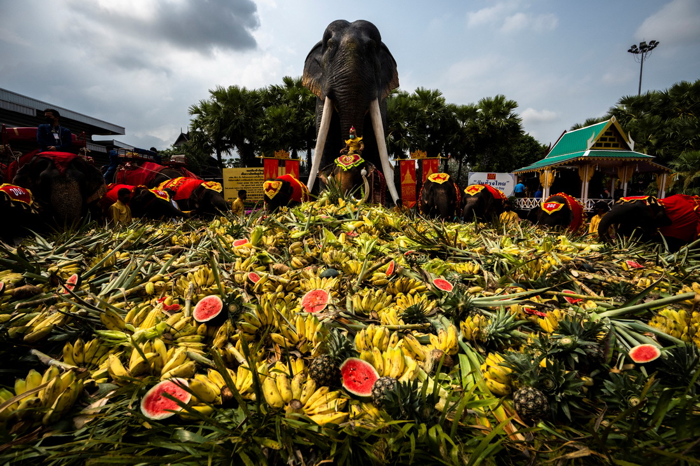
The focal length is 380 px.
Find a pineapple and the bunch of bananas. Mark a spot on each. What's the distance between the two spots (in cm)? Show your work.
Pineapple: pixel (331, 360), depth ≈ 182.0 cm
Bunch of bananas: pixel (391, 363), depth ≈ 185.1 cm
Gap across the image ≈ 29.7 cm
Depth gap = 185.1 - 182.0 = 3.1 cm
Straight-line distance = sqrt(gap across the image^2 + depth gap^2) = sqrt(29.7^2 + 3.1^2) = 29.9 cm
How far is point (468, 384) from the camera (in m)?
1.821
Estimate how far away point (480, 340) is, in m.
1.971
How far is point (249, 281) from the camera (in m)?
2.201
